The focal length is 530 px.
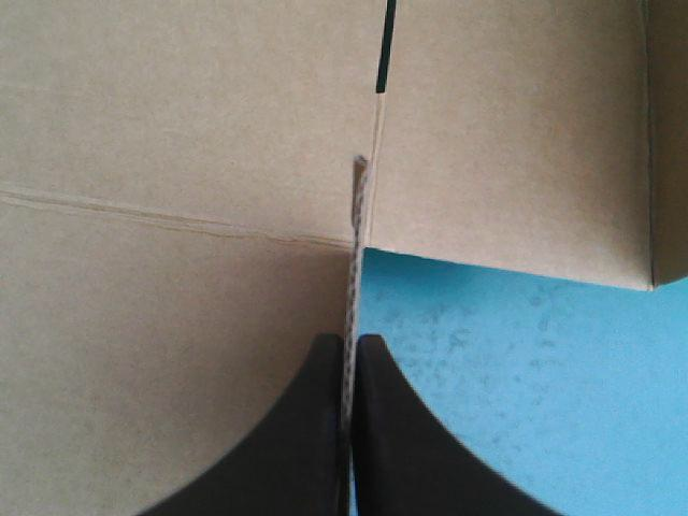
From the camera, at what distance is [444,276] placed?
240mm

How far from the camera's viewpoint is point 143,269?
0.204 meters

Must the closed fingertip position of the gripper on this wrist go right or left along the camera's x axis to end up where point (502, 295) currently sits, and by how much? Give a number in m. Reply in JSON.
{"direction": "right", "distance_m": 0.072}

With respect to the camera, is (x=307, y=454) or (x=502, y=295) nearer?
(x=307, y=454)

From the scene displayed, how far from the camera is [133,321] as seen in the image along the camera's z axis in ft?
0.656

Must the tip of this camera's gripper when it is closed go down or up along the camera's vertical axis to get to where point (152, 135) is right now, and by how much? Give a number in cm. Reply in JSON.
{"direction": "up", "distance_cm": 7.1}

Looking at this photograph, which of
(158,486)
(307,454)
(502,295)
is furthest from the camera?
(502,295)

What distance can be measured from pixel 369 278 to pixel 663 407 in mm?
156

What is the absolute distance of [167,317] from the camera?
203mm

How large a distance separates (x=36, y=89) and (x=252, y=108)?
83 mm

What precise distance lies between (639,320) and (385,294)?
0.424 feet

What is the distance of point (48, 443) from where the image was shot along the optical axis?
18.6cm

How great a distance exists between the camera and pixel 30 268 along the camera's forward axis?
196 mm

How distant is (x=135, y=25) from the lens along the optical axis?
223 mm

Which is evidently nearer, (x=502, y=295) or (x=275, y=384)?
(x=275, y=384)

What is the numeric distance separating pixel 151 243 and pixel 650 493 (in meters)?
0.246

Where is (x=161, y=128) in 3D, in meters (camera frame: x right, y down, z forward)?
(-0.073, -0.042, 0.216)

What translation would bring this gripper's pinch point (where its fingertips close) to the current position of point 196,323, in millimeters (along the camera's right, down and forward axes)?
(-58, 2, 82)

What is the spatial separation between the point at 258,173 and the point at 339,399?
14.2 centimetres

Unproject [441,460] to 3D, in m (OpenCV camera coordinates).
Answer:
(0.013, 0.031, 0.072)

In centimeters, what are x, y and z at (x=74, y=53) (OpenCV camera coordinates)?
(-10.7, -7.2, 21.5)

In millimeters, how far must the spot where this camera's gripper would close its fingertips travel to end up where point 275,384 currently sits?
91

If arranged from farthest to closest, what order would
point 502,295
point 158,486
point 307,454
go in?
point 502,295, point 158,486, point 307,454

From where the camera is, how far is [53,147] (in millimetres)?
206

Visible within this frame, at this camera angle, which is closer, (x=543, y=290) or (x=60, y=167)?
(x=60, y=167)

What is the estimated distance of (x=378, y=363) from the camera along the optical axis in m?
0.102
